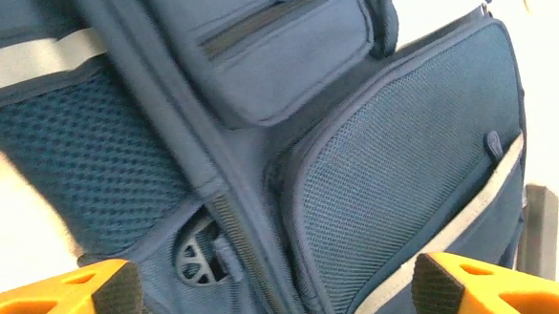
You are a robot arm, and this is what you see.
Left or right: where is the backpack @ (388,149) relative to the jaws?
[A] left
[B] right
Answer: [B] right
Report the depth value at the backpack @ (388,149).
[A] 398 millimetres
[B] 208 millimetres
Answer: [B] 208 millimetres
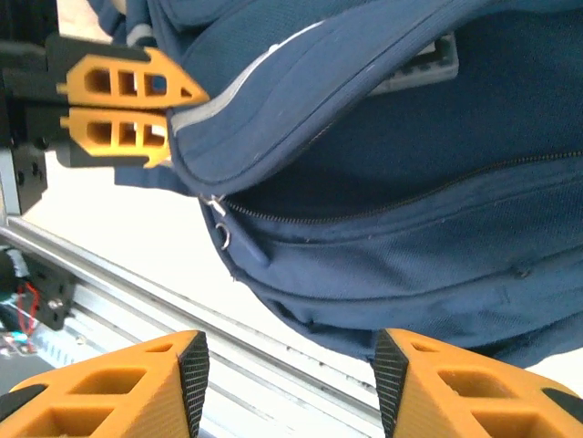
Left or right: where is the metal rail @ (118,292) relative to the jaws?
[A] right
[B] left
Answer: [B] left
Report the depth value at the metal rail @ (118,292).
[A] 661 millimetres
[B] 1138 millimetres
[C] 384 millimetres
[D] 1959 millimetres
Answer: [C] 384 millimetres
